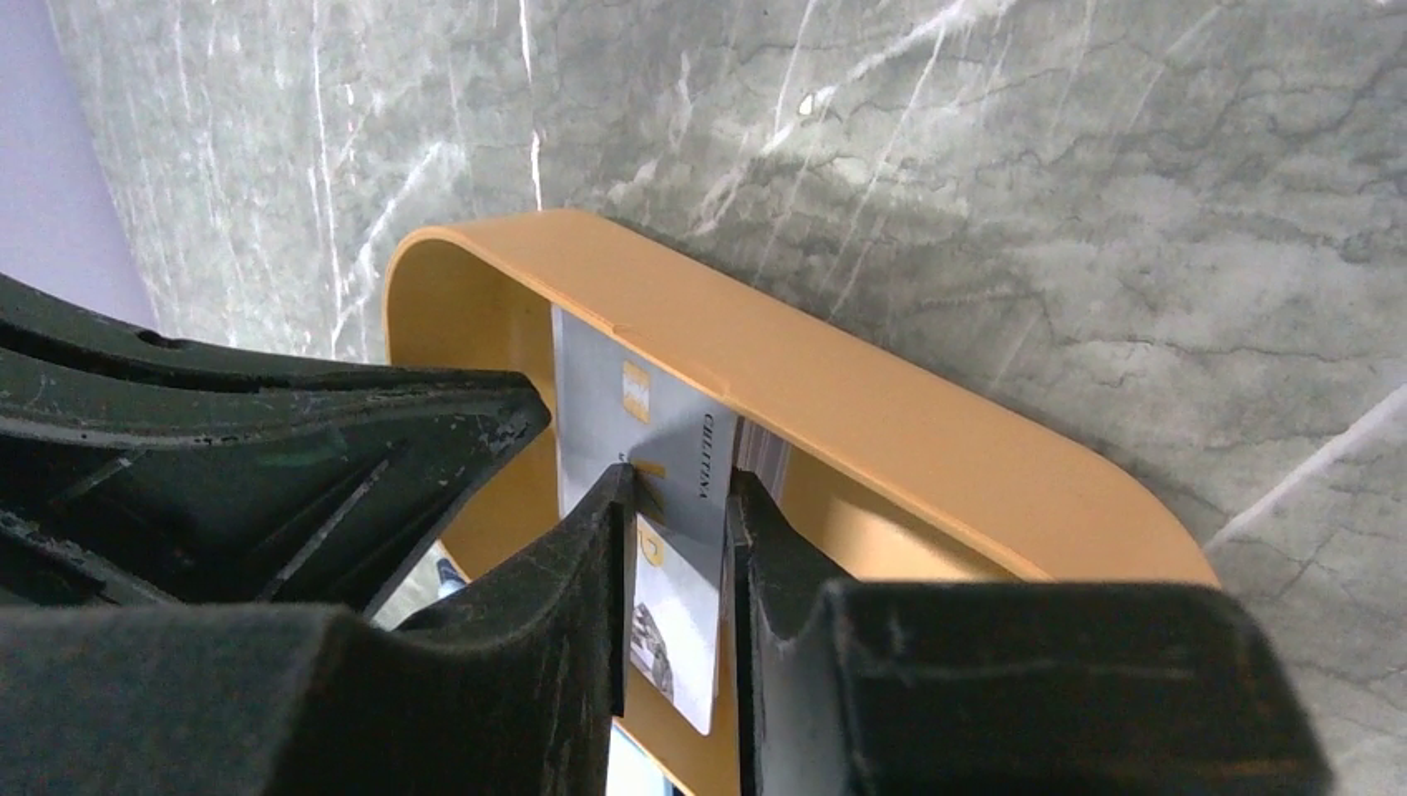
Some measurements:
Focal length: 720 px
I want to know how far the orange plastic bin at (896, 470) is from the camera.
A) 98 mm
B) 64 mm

A

